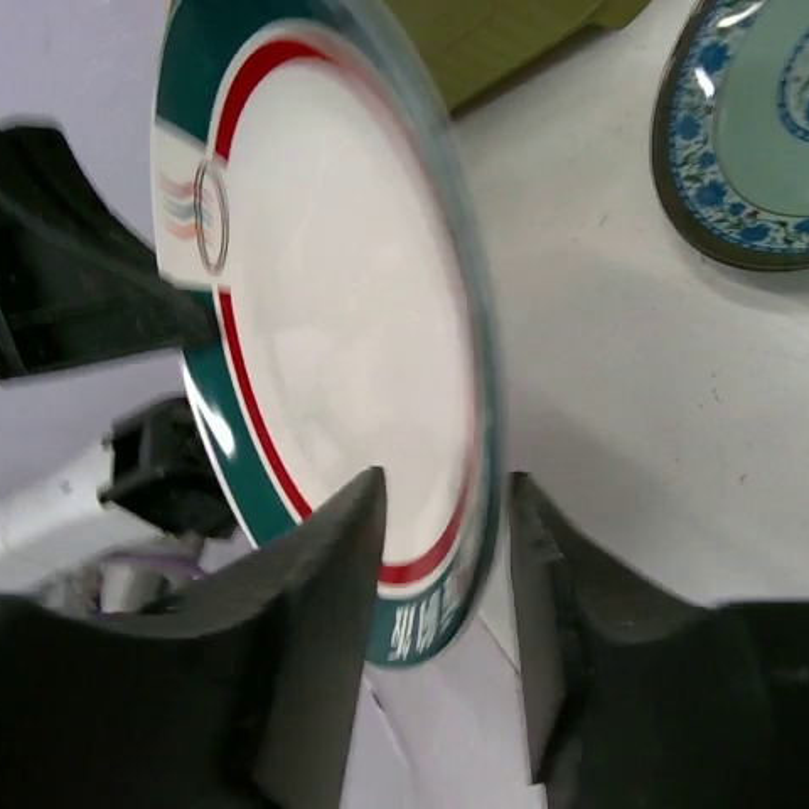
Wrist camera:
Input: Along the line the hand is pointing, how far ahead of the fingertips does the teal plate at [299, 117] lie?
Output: Approx. 10.2 cm
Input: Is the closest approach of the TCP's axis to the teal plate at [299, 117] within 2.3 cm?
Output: No
